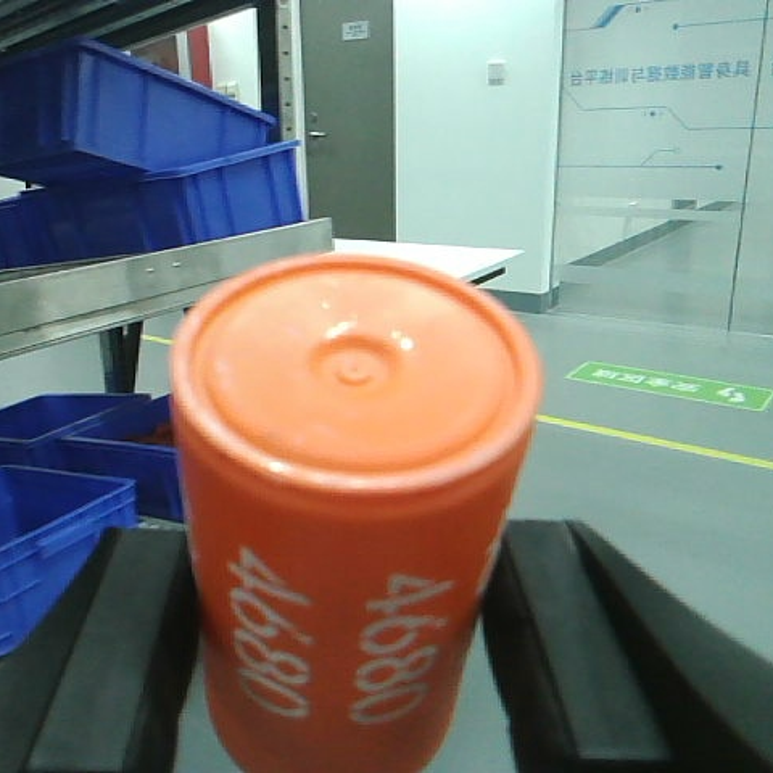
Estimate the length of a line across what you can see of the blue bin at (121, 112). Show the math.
Physical span ≈ 19.0 cm
Endpoints: (115, 49), (127, 175)
Span in pixels = sqrt((127 - 115)^2 + (175 - 49)^2) = 127 px
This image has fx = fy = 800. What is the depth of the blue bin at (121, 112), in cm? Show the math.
Depth = focal length * physical span / span in pixels = 800 * 19.0 / 127 = 119.7 cm
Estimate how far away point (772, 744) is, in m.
0.066
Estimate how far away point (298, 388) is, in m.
0.091
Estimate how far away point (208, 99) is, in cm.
130.2
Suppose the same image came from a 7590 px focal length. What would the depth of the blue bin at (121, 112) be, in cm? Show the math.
Depth = focal length * physical span / span in pixels = 7590 * 19.0 / 127 = 1135.5 cm
